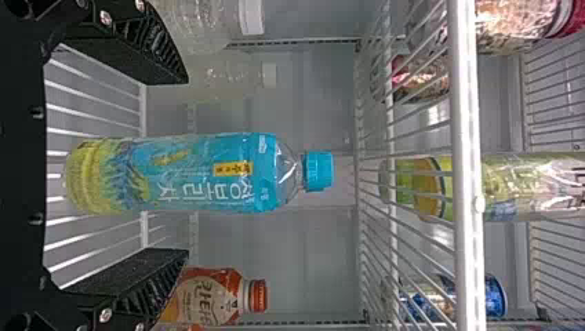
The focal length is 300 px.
Give the depth of the surface at (392, 306) relative to the camera.
about 34.4 centimetres

How far into the scene is the surface at (262, 59), counting from the camera?
about 51.2 centimetres

What's the range from the camera to the surface at (64, 282)?
about 22.9 centimetres

For this image, determine the depth of the surface at (140, 55).
about 13.8 centimetres

Of the surface at (566, 217) and the surface at (47, 36), which sits deeper in the scene?
the surface at (566, 217)

How far are the surface at (262, 59) and the surface at (64, 282) from each other?
about 41.0 centimetres

Report the depth value at the surface at (471, 117).
about 17.4 centimetres

